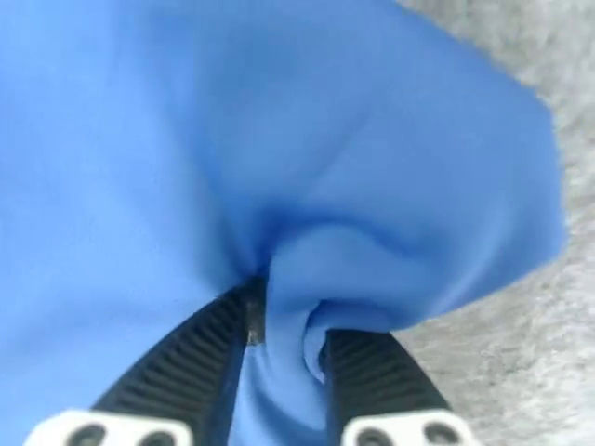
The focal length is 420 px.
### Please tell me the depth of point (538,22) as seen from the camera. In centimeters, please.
8.4

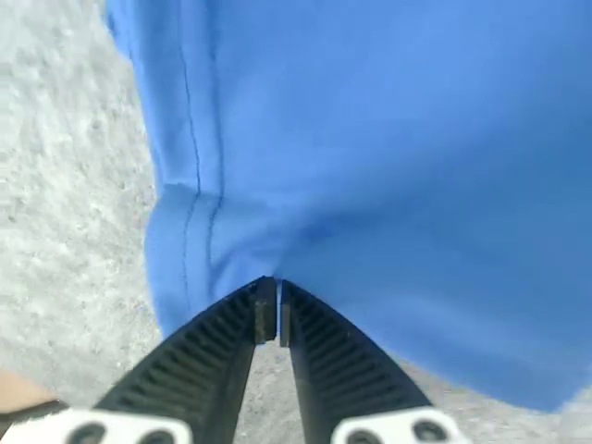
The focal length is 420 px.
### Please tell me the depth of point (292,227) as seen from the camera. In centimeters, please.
14.8

